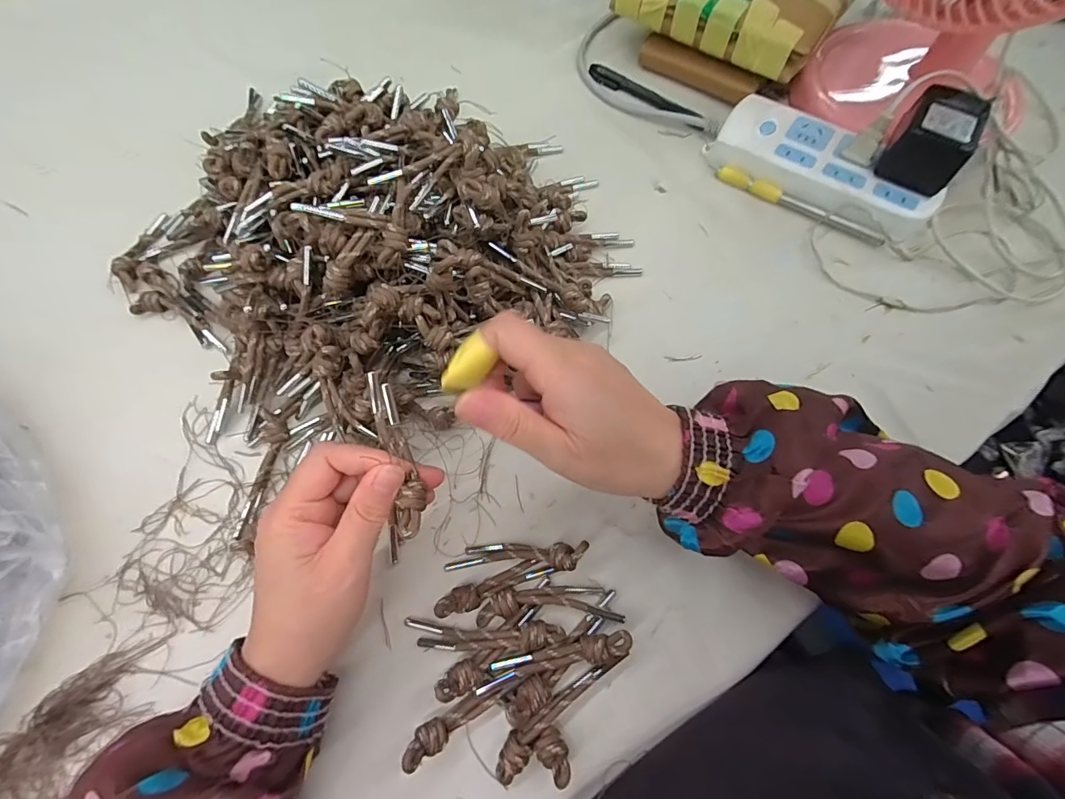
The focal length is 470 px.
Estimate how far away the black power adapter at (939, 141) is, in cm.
37.5
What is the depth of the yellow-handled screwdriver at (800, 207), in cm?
40.8
